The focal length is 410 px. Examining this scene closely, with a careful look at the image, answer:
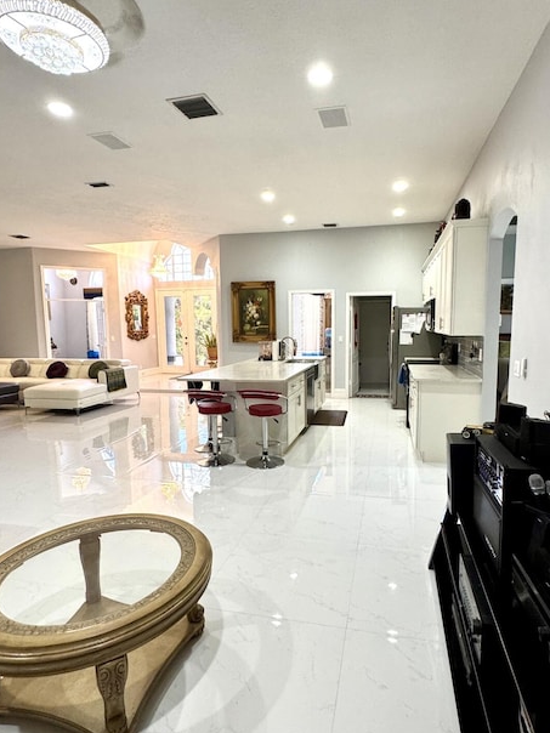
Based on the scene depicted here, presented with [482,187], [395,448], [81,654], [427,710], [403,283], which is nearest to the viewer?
[81,654]

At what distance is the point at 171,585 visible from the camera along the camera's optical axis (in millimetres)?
1630

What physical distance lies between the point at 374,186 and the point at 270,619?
5.16 m

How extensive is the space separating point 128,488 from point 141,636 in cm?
271

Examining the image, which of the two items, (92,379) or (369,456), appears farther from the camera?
(92,379)

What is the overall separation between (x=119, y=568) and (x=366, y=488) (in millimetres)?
2171

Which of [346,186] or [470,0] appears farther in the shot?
[346,186]

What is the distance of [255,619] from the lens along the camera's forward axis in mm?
2126

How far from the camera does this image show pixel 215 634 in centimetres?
203

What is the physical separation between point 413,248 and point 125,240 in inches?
238

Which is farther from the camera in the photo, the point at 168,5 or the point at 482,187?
the point at 482,187

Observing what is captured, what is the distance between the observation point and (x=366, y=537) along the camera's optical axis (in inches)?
115

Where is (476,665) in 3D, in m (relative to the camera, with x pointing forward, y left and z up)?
(1.44, -0.73, -1.08)

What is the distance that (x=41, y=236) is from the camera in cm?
875

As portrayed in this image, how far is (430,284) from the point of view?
5.72 m

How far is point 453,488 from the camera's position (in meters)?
2.02

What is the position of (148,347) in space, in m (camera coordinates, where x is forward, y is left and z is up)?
(11.86, 3.50, 0.52)

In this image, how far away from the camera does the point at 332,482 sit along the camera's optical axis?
396 cm

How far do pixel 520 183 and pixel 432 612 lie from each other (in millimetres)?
2778

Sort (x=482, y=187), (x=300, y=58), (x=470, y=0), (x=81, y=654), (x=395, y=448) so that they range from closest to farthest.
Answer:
(x=81, y=654) < (x=470, y=0) < (x=300, y=58) < (x=482, y=187) < (x=395, y=448)

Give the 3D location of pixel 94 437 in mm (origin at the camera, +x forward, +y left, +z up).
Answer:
(5949, 2513, -1002)

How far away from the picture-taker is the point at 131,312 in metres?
11.3

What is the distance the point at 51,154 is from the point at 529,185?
15.1 feet
